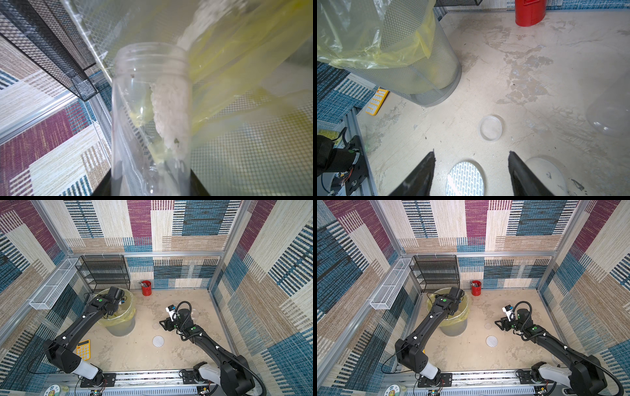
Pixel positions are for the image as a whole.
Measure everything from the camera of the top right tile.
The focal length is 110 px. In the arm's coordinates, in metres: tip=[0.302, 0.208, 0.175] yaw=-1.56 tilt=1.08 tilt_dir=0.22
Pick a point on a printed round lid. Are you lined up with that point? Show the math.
Printed round lid: pixel (465, 179)
Where the gripper would land if it went straight down: (501, 167)
Gap right in the picture ≈ -0.075 m
Gap up in the picture ≈ -0.019 m
Picture right, in the arm's axes = (cos(yaw), sin(yaw)) = (cos(-1.56), sin(-1.56)) = (0.011, -1.000)
Picture up, in the arm's axes = (-sin(yaw), cos(yaw)) = (1.000, 0.011)
Move = gap right × picture right + gap up × picture up = -0.075 × (0.011, -1.000) + (-0.019) × (1.000, 0.011) = (-0.020, 0.075) m
Goal = tip + move = (0.302, 0.208) + (-0.020, 0.075) = (0.282, 0.283) m
Length of the move = √((-0.020)² + 0.075²) = 0.078 m
Lined up (within 0.02 m)? 0.078 ≥ 0.02, so no
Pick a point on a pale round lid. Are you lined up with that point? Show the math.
Pale round lid: pixel (543, 172)
Where the gripper would land if it went straight down: (501, 167)
Gap right in the picture ≈ 0.073 m
Gap up in the picture ≈ -0.008 m
Picture right, in the arm's axes = (cos(yaw), sin(yaw)) = (cos(-1.56), sin(-1.56)) = (0.011, -1.000)
Picture up, in the arm's axes = (-sin(yaw), cos(yaw)) = (1.000, 0.011)
Move = gap right × picture right + gap up × picture up = 0.073 × (0.011, -1.000) + (-0.008) × (1.000, 0.011) = (-0.007, -0.073) m
Goal = tip + move = (0.302, 0.208) + (-0.007, -0.073) = (0.295, 0.135) m
Length of the move = √((-0.007)² + (-0.073)²) = 0.073 m
Lined up (within 0.02 m)? 0.073 ≥ 0.02, so no
